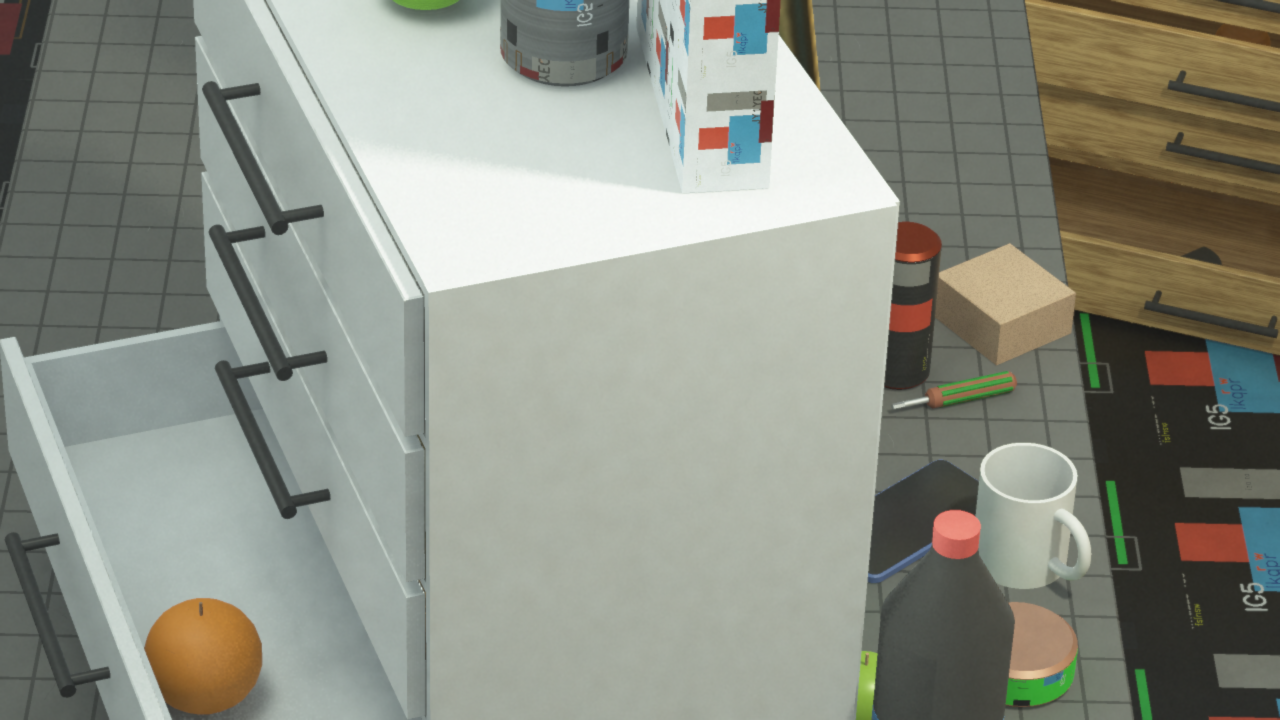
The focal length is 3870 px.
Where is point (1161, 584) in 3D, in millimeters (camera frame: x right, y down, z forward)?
(584, 251, 4333)

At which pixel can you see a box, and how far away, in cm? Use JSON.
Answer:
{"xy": [1004, 304], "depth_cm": 314.7}

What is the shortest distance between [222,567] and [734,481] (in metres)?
0.484

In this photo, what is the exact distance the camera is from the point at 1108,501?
444.9 cm

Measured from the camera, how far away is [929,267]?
305.1 cm

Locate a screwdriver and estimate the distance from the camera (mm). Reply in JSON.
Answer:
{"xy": [964, 391], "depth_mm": 3099}

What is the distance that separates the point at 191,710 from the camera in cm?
257.9

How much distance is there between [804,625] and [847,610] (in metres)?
0.030

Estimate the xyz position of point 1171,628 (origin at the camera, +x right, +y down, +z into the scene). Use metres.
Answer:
(0.587, 0.296, 4.273)

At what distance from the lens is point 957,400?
3099 mm

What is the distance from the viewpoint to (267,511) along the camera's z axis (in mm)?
2779

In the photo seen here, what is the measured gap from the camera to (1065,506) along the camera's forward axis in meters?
2.893

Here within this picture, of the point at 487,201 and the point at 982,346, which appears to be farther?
the point at 982,346

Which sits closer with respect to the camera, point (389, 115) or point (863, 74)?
point (389, 115)

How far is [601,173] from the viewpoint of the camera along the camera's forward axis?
2.337 m

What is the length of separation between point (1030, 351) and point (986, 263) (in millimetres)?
84

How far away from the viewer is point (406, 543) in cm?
235.4

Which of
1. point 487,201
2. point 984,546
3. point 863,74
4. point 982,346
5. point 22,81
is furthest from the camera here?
point 22,81

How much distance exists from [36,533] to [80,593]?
1.104ft
